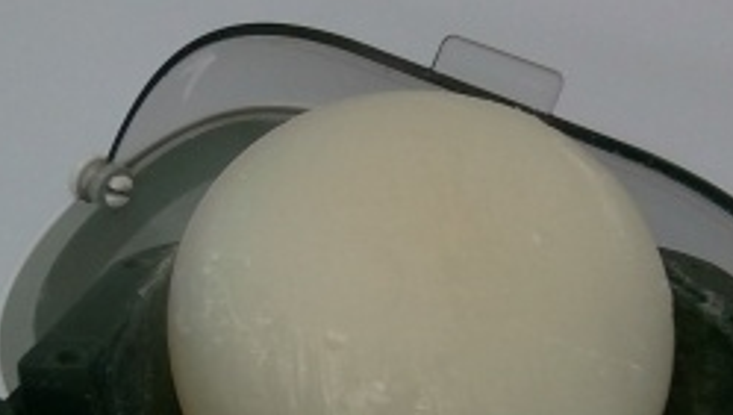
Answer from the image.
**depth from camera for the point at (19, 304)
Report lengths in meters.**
0.091 meters.

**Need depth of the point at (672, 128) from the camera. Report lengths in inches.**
6.5 inches.

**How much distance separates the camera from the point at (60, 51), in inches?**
8.3 inches.

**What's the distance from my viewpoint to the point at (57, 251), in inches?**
4.4 inches.

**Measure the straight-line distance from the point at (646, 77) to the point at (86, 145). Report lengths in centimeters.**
15.9 centimeters.

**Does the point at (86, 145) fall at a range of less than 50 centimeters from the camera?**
Yes.

